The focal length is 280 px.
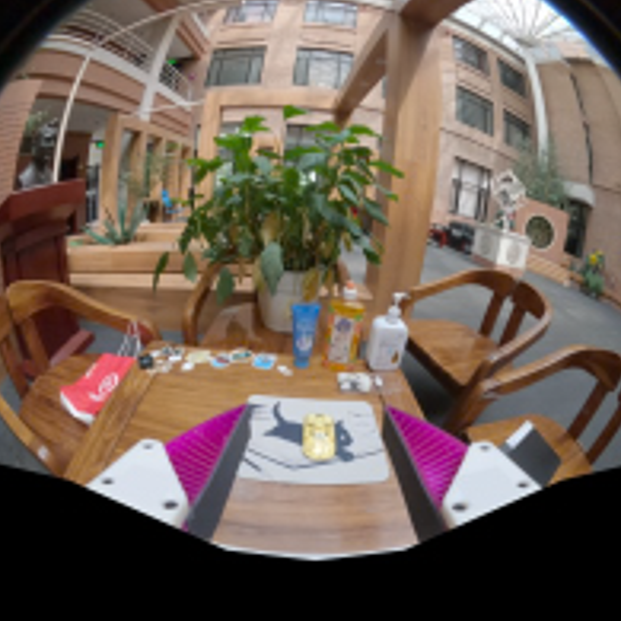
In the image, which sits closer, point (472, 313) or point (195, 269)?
point (195, 269)

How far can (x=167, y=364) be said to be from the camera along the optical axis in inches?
24.17

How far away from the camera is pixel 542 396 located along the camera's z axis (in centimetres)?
125.8

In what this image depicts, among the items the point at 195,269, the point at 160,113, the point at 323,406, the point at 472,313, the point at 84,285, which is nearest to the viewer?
the point at 323,406

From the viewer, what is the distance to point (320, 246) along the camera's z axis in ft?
3.472

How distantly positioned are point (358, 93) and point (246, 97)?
1.931 metres

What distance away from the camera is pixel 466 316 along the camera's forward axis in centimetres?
253.9

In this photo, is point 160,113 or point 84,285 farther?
point 160,113

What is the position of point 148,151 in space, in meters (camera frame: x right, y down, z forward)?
(-4.092, -3.963, 5.195)

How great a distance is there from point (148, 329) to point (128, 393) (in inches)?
13.91

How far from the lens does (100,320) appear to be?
2.574 ft

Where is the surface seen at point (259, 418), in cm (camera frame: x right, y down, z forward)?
(-9.9, 20.8, 50.4)

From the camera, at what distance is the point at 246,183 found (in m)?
0.887

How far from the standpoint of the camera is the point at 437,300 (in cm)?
289.9

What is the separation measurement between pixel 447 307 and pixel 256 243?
2438mm

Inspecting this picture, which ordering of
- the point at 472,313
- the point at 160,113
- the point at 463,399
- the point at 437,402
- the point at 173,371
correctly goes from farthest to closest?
1. the point at 160,113
2. the point at 472,313
3. the point at 437,402
4. the point at 463,399
5. the point at 173,371

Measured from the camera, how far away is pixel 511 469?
0.069m

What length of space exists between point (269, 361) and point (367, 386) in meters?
0.249

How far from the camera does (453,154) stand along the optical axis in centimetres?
621.2

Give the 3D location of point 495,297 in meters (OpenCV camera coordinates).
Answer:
(1.013, -0.068, 1.287)

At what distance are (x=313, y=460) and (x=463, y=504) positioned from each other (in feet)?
1.356

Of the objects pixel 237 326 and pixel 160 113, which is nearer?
pixel 237 326

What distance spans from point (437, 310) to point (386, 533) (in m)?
2.636
